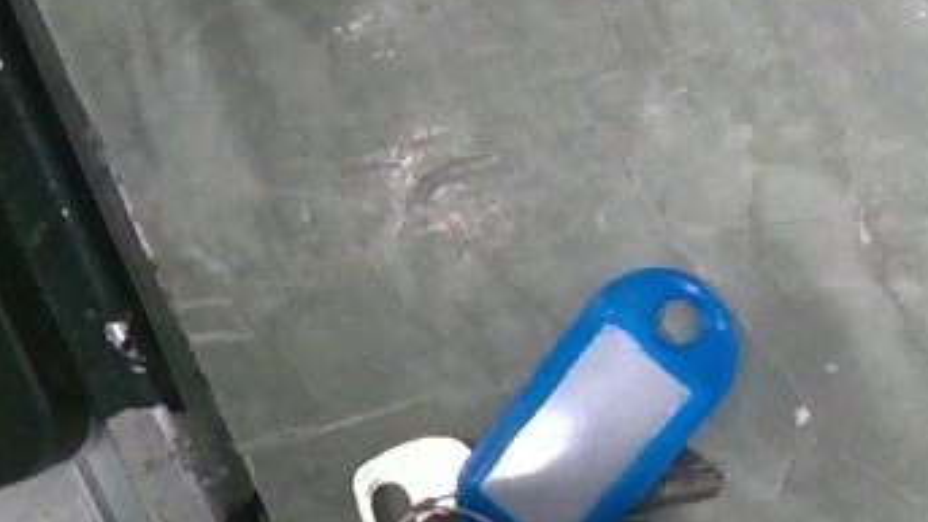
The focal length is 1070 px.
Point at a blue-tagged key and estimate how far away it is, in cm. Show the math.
Pixel: (645, 363)
Edges: (535, 373), (661, 475)
Apparent size = √((661 - 535)² + (475 - 373)²) = 162 px
Real size ≈ 2.1 cm
Distance = focal length · real size / apparent size = 1070 · 2.1 / 162 = 13.9 cm
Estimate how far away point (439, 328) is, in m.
0.150
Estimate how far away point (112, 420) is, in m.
0.162
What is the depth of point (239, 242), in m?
0.152
